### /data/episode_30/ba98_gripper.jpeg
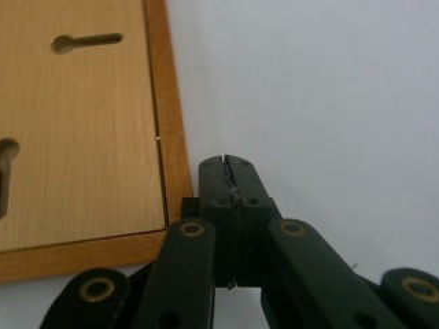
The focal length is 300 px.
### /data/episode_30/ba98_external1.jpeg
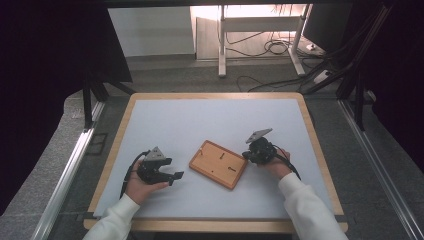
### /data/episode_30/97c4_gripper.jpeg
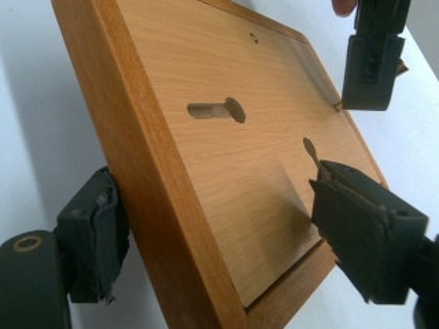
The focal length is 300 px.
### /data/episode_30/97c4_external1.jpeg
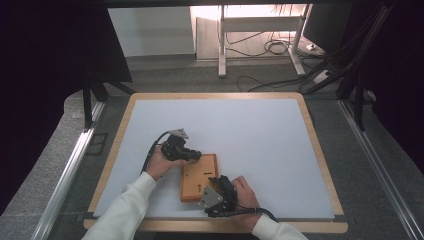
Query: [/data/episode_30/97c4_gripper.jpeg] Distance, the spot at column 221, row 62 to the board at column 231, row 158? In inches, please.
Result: Going straight from the spot at column 221, row 62 to the board at column 231, row 158 covers 1.5 inches.
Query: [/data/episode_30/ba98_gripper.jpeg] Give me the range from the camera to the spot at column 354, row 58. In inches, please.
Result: The spot at column 354, row 58 appears at a camera distance of 5.8 inches.
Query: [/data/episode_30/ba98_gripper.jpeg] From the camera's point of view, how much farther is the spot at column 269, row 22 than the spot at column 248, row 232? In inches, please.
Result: From the camera, the spot at column 269, row 22 is more distant than the spot at column 248, row 232 by 3.0 inches.
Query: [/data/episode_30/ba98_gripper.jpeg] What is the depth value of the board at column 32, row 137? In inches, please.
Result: The range from the camera to the board at column 32, row 137 is 4.1 inches.
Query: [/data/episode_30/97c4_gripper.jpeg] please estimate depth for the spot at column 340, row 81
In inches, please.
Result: The distance between the lens and the spot at column 340, row 81 is 10.1 inches.
